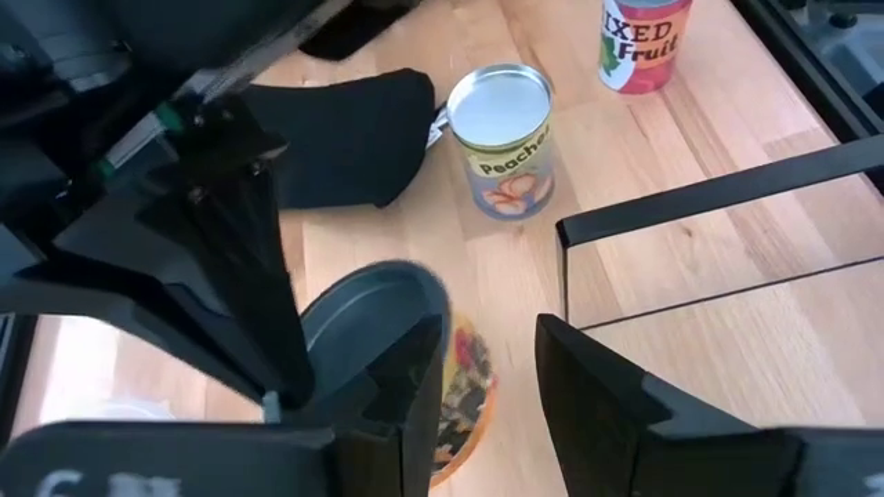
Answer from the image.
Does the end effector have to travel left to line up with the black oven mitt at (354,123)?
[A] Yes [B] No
[A] Yes
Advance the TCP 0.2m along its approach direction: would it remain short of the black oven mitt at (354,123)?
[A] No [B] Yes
[B] Yes
